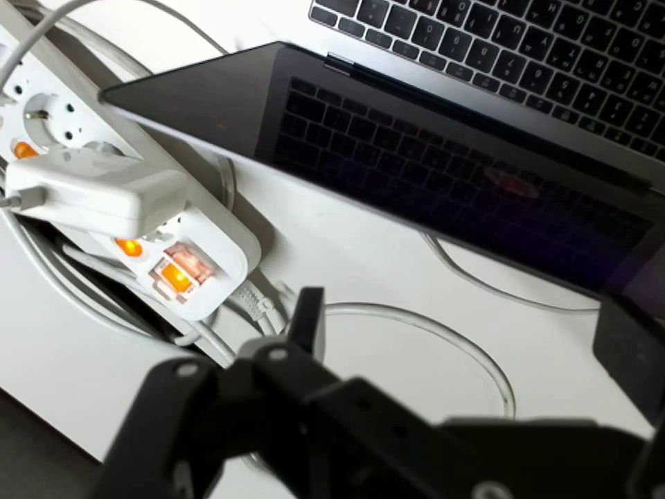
Is the distance from the camera to point [603, 473] greater than the distance to point [461, 263]? (Y/N) N
Need the closer of the laptop at [462, 167] and the charger at [99, 191] to the camera. laptop
What's the depth of point [510, 384] in this frame? (Unit: centimetres) Just the number. 41.2
Point [60, 274] or point [492, 158]: which one is farther away from the camera? point [60, 274]
I'm wondering how far the charger at [99, 191] is from the laptop at [462, 167]. (Unit: centimetres) Just the number. 18.5
